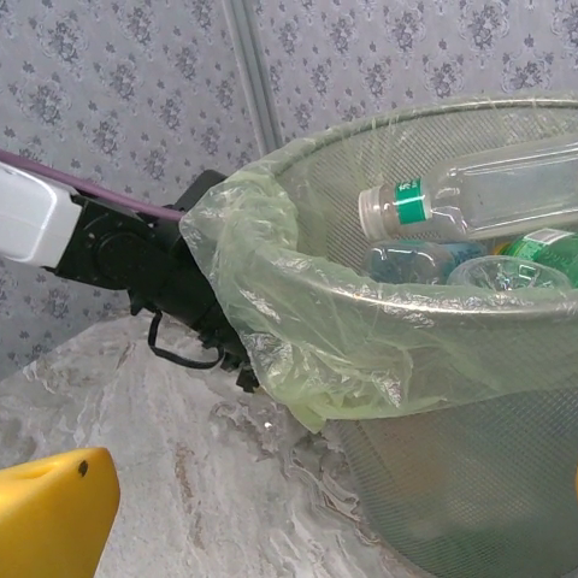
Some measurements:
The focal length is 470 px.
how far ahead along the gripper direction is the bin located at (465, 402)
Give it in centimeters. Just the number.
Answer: 9
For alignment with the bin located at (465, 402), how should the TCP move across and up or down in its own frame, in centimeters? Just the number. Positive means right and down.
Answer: [+5, +5]
